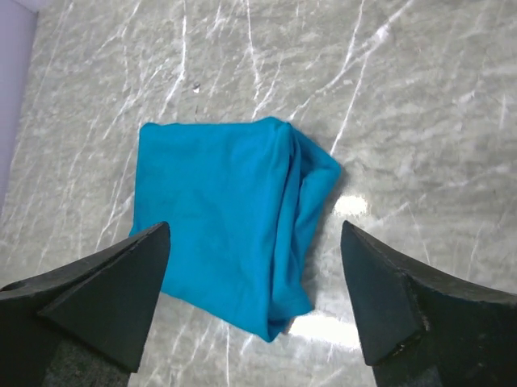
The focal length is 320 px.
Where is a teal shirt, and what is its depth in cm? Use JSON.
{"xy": [227, 226], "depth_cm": 32.8}
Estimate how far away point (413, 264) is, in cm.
9.4
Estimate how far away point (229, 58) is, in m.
0.401
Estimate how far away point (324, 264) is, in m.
0.300
